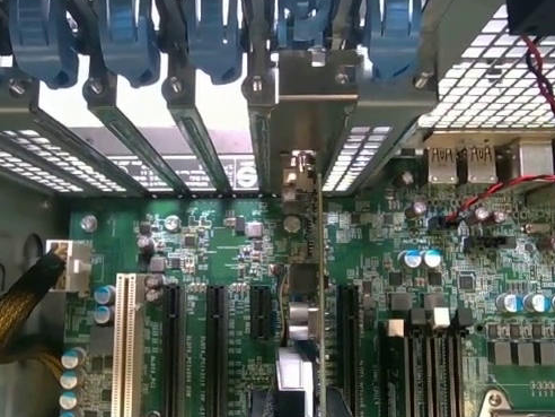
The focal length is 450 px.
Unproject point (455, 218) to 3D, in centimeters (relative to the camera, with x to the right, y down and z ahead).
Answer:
(8.1, 0.5, 20.4)

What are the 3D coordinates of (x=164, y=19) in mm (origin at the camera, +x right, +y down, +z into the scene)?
(-26, -44, 105)

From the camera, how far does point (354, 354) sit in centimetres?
20.4

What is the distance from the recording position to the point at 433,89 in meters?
0.114

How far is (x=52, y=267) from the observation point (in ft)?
0.537

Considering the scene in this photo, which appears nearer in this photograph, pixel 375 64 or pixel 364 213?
pixel 375 64

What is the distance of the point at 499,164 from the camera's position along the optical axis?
8.28 inches

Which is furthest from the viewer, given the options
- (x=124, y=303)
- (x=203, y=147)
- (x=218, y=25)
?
(x=124, y=303)

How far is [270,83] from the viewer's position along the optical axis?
113 millimetres

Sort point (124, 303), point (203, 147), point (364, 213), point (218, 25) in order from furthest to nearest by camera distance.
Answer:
1. point (364, 213)
2. point (124, 303)
3. point (203, 147)
4. point (218, 25)

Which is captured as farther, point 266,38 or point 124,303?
point 124,303

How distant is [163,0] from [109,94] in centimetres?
2.8

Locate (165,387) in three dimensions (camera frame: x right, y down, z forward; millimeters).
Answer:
(-53, 84, 202)

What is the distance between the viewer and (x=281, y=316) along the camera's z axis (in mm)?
206

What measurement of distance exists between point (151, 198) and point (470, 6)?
162mm

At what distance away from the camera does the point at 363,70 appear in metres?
0.112

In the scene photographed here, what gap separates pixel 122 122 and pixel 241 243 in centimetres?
10.4

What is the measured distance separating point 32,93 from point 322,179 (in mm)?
105

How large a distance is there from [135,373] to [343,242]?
11.5cm

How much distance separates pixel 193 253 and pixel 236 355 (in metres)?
0.053

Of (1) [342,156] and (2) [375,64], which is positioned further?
(1) [342,156]

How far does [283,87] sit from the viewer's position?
112mm

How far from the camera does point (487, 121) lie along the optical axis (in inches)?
7.03
